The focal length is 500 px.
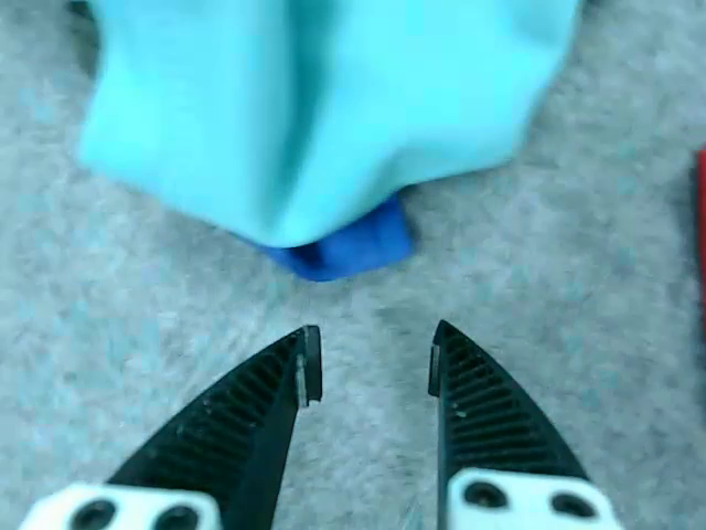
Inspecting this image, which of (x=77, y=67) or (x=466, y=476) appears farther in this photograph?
(x=77, y=67)

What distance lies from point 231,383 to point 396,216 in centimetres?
7.4

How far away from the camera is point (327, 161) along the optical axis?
0.112 meters

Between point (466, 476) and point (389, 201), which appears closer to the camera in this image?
point (466, 476)

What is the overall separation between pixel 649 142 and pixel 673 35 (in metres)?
0.036

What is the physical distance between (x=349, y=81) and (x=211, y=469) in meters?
0.079

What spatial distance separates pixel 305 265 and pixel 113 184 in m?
0.065

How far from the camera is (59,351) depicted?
0.161 metres

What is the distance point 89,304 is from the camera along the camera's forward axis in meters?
0.159

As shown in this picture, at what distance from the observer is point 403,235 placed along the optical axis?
15.4 cm

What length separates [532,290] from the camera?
17.0 centimetres

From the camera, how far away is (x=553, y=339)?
17.2cm

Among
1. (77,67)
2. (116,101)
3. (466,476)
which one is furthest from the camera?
(77,67)

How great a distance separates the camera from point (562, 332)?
0.172 m

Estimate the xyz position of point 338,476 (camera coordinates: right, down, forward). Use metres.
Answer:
(0.000, 0.075, 0.172)

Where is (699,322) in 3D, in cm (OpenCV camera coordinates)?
(12.5, 2.3, 17.4)

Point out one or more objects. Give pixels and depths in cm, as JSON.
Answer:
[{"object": "teal shirt", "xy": [321, 99], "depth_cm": 10.7}, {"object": "blue shirt", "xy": [348, 246], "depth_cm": 15.0}]

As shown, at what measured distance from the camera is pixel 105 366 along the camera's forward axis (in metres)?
0.162
